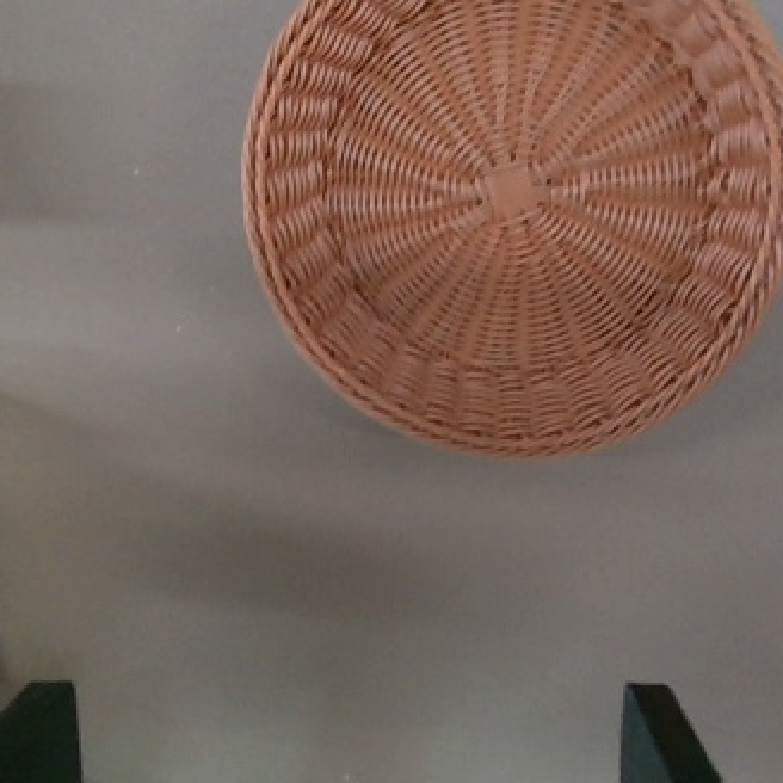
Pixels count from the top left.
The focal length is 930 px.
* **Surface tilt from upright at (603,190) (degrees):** 88°
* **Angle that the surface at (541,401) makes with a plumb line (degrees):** 38°
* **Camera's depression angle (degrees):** 69°
